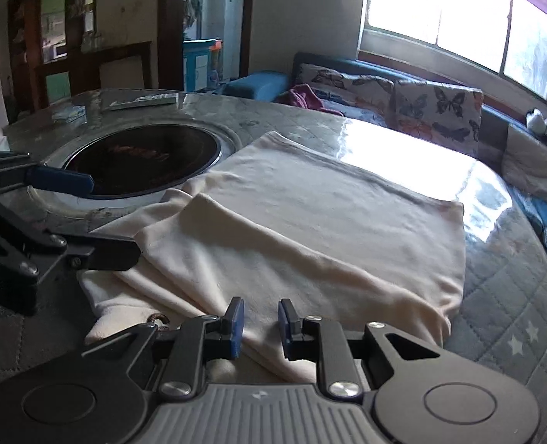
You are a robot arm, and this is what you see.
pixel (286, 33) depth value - 179 centimetres
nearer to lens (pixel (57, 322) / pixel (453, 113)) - pixel (57, 322)
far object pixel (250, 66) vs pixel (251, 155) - pixel (250, 66)
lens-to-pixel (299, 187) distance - 31 centimetres
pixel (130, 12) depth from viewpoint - 190 centimetres
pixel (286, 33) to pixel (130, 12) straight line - 153 centimetres
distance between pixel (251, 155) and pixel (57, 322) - 29 centimetres
